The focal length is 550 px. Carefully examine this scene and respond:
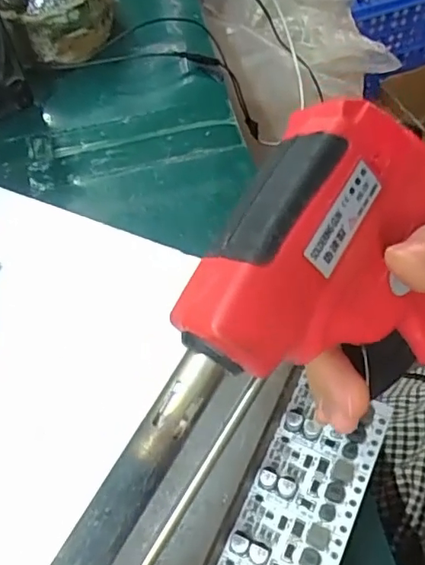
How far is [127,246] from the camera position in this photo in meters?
0.267

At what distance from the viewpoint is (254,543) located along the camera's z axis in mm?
190

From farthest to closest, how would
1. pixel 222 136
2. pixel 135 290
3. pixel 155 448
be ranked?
pixel 222 136
pixel 135 290
pixel 155 448

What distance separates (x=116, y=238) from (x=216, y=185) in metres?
0.085

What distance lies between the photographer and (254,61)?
2.066ft

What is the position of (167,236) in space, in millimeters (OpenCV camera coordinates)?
(-26, -26, 315)

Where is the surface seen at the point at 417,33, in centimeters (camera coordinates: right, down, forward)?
(38.3, -46.5, 101.4)

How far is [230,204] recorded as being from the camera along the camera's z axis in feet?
1.051

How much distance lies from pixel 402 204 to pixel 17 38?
0.318 metres

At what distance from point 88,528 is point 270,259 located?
0.080 m

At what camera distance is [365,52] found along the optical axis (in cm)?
70.8

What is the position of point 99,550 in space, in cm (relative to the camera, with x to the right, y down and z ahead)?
(-2.7, 6.5, 13.2)

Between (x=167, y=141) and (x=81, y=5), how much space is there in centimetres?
11.5

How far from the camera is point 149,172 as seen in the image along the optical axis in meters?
0.336

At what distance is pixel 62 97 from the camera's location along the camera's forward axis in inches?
14.91

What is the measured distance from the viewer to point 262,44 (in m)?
0.622

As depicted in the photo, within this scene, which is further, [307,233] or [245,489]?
[245,489]

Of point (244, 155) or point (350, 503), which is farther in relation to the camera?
point (244, 155)

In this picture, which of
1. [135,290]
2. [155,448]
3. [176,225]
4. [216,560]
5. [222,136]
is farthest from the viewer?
[222,136]

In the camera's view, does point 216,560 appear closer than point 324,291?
No

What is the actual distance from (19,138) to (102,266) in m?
0.150

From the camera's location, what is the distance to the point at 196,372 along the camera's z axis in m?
0.142
